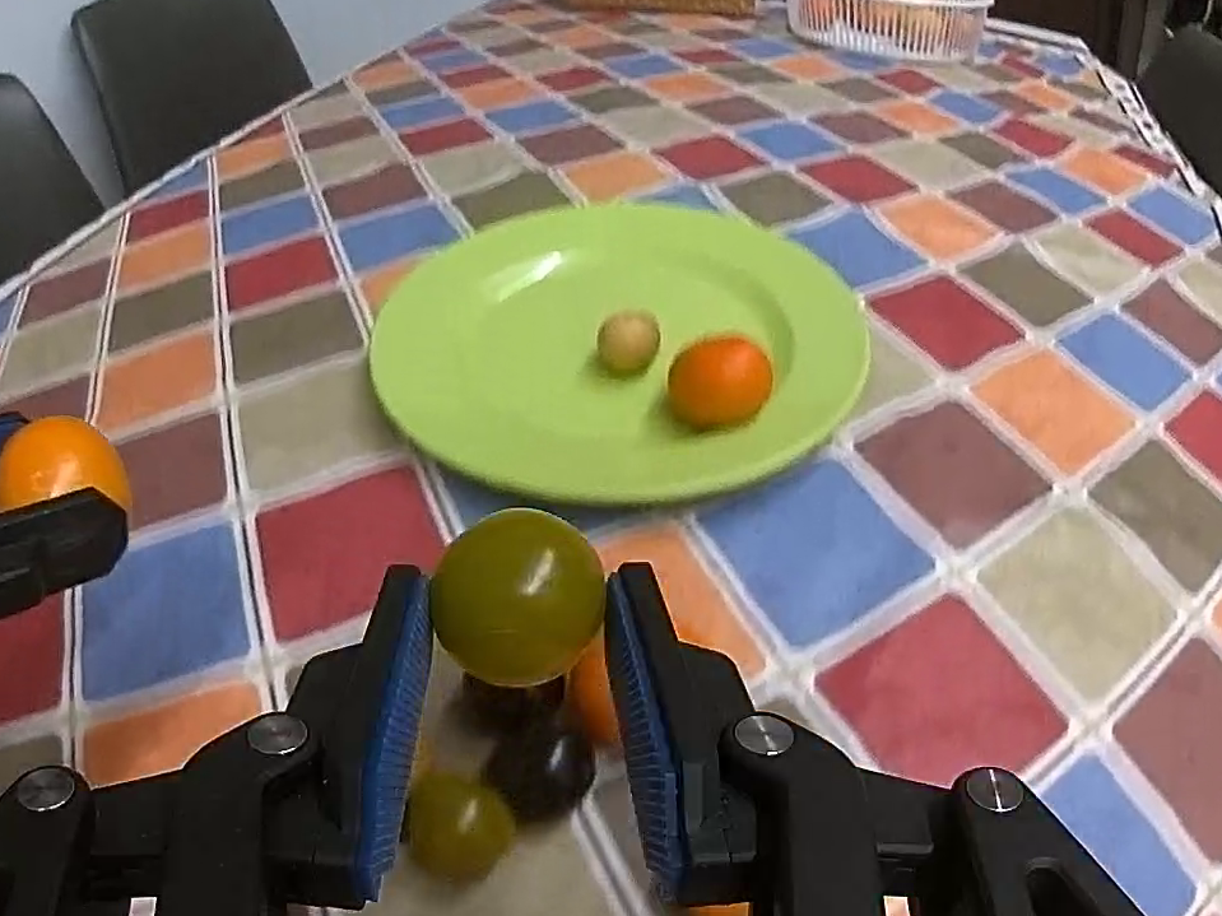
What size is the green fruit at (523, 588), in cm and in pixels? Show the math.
Real span ≈ 2.8 cm
Edges: (463, 668), (570, 526)
Apparent span = √((570 - 463)² + (668 - 526)²) = 178 px
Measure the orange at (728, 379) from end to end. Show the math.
Real span ≈ 4.1 cm
Edges: (666, 388), (773, 374)
Apparent span = √((773 - 666)² + (388 - 374)²) = 108 px
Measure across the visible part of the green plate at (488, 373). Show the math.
Real span ≈ 21.6 cm
Edges: (370, 354), (869, 354)
Apparent span = 869 - 370 = 499 px
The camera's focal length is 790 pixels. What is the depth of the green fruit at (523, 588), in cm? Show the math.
Distance from the camera = focal length · real span / apparent span = 790 · 2.8 / 178 = 12.4 cm
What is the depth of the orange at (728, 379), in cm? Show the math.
Distance from the camera = focal length · real span / apparent span = 790 · 4.1 / 108 = 30.0 cm
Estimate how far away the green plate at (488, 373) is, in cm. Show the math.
Distance from the camera = focal length · real span / apparent span = 790 · 21.6 / 499 = 34.2 cm
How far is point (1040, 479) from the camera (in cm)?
26.6
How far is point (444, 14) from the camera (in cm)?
181.5
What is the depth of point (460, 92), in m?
0.704
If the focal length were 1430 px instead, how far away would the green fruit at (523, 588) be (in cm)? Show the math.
Distance from the camera = focal length · real span / apparent span = 1430 · 2.8 / 178 = 22.5 cm
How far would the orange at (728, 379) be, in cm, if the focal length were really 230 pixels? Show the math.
Distance from the camera = focal length · real span / apparent span = 230 · 4.1 / 108 = 8.7 cm
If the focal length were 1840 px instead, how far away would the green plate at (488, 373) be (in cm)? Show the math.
Distance from the camera = focal length · real span / apparent span = 1840 · 21.6 / 499 = 79.6 cm
